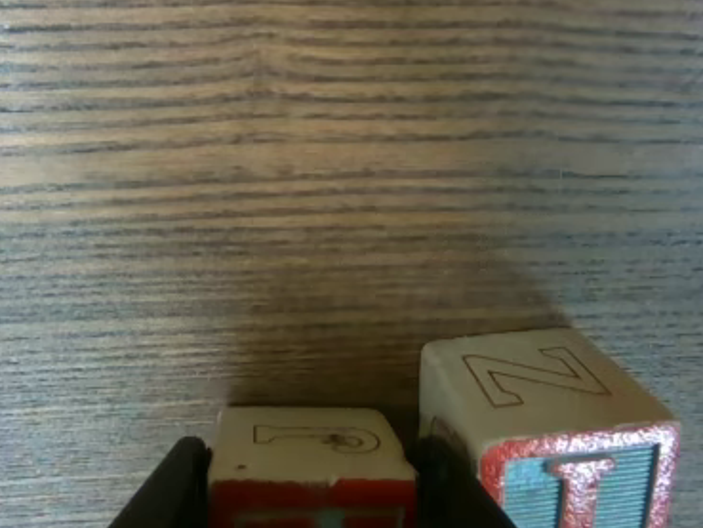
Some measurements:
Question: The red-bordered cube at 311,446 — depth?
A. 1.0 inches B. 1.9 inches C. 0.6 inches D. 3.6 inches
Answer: D. 3.6 inches

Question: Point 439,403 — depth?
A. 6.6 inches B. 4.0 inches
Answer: B. 4.0 inches

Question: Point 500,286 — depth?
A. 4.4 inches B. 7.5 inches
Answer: A. 4.4 inches

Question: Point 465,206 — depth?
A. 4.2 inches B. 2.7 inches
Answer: A. 4.2 inches

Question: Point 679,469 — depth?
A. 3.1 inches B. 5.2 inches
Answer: B. 5.2 inches

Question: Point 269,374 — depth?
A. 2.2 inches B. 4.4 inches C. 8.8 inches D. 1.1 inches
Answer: B. 4.4 inches

